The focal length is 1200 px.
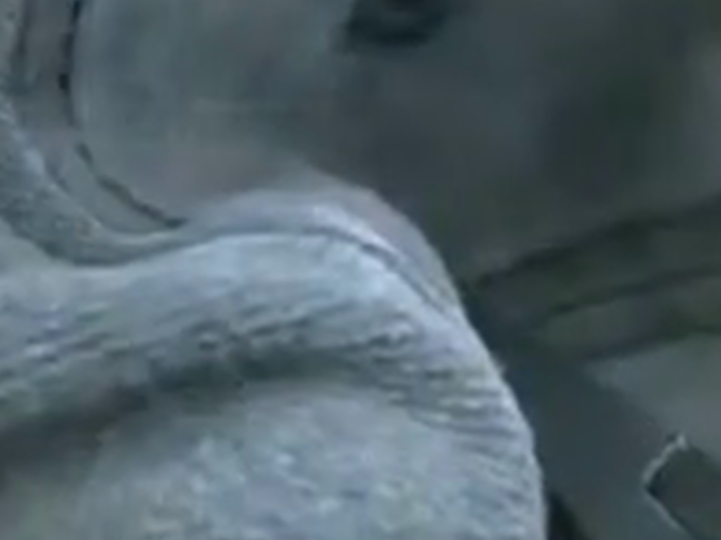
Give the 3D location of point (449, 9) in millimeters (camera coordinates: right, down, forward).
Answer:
(8, -25, 112)

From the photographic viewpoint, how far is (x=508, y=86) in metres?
0.117

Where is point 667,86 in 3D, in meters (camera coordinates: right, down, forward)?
(0.031, -0.018, 0.119)

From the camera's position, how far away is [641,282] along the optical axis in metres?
0.122

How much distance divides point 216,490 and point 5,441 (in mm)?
17

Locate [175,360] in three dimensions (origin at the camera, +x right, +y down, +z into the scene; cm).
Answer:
(-1.2, 0.6, 7.6)

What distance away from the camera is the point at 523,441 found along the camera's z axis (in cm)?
7.6

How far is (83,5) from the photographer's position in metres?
0.097

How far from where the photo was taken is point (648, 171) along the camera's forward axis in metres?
0.121

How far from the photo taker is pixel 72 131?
0.096 m

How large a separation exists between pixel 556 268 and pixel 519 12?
2.6 centimetres

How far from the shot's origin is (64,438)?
7.8cm

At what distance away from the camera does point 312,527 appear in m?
0.066

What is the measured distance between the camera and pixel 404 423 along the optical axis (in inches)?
2.96
